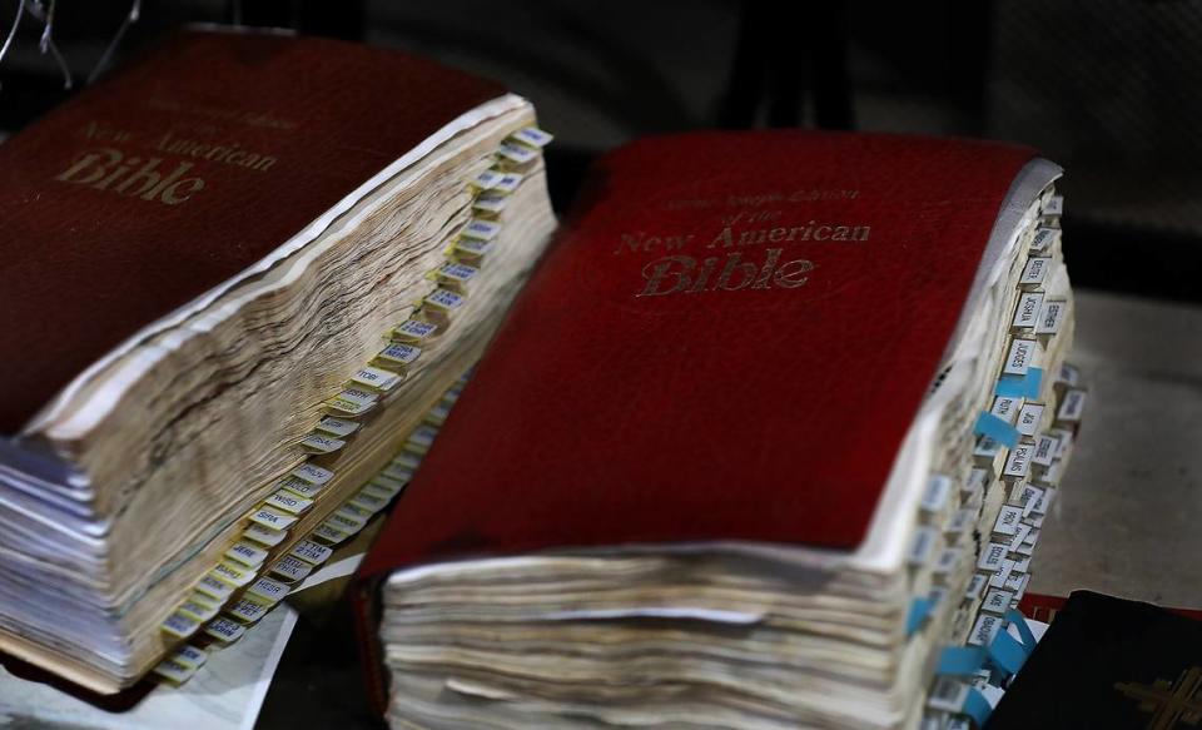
measured depth of the red leather cover at (711, 351) ... 21.4 inches
3D dist the red leather cover at (711, 351) to the point at (427, 405) ... 4.7 inches
depth reading for the point at (117, 289) ... 21.2 inches
depth to the point at (597, 569) ... 19.5 inches
dist the point at (597, 569) to the point at (591, 244) ... 5.5 inches
the point at (591, 244) range from camera ... 24.0 inches
